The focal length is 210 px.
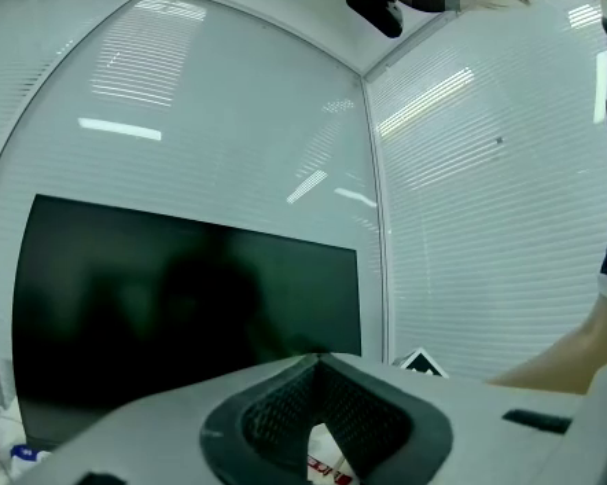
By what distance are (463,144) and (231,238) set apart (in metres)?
0.78

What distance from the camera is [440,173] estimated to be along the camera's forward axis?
63.8 cm

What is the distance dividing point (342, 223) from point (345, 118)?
536 millimetres

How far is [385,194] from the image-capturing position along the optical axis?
847mm

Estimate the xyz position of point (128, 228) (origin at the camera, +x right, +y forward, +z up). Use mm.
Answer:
(-251, 250, 22)

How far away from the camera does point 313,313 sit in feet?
1.25

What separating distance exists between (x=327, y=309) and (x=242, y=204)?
35.9 centimetres

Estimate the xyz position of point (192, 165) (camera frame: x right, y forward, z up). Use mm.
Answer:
(-293, 503, 205)

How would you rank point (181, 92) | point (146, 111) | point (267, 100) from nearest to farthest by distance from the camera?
point (146, 111)
point (181, 92)
point (267, 100)

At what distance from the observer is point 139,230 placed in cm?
25.9

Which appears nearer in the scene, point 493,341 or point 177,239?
point 177,239

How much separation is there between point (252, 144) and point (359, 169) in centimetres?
46.0

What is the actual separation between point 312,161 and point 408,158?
0.40 m

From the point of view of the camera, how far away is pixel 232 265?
32.3cm

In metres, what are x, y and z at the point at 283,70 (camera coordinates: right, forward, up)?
(-0.092, 0.753, 0.739)

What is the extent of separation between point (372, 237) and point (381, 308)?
28.2 cm

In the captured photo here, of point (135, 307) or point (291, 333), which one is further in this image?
point (291, 333)

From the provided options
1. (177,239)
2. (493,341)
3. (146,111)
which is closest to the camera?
(177,239)

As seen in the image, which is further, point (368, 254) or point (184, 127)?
point (368, 254)

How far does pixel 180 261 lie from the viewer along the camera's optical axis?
0.925 ft

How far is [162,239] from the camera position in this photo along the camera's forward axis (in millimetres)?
275

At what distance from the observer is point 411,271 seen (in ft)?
2.27

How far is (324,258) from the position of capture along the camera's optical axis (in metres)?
0.43
